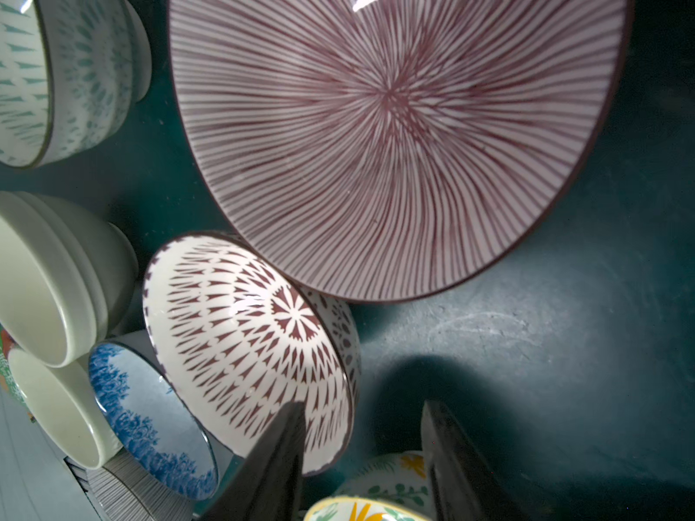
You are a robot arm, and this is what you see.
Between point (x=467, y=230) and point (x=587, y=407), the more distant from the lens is point (x=587, y=407).
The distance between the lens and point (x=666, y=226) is 10.3 cm.
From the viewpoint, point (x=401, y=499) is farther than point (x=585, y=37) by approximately 5.5 cm.
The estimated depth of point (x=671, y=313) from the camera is 11.1 cm.
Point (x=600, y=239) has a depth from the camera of 11.2 cm.
